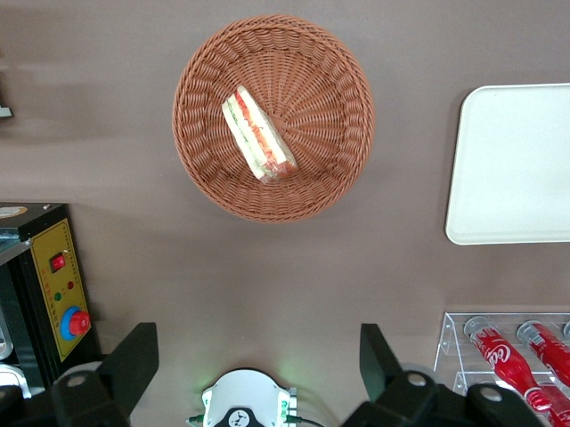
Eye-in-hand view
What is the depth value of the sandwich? 46.3 centimeters
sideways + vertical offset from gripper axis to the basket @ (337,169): right: 9.4 centimeters, up: 6.4 centimeters
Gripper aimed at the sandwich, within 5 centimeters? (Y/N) N
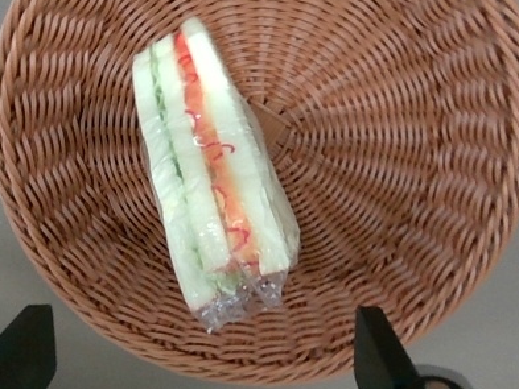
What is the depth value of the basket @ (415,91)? 30.1 centimeters
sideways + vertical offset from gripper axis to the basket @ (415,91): right: 11.2 centimeters, up: 6.3 centimeters
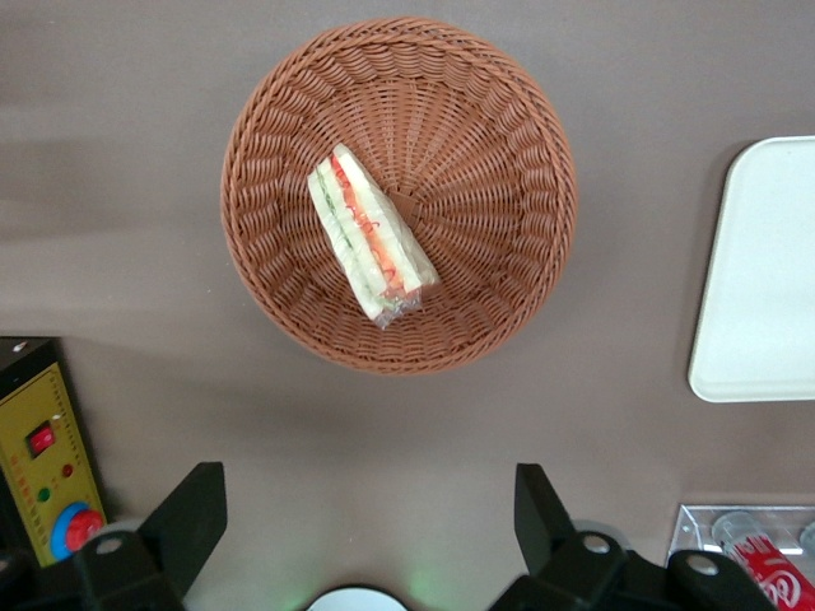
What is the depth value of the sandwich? 36.9 centimeters
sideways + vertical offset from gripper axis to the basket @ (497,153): right: 8.8 centimeters, up: 14.3 centimeters
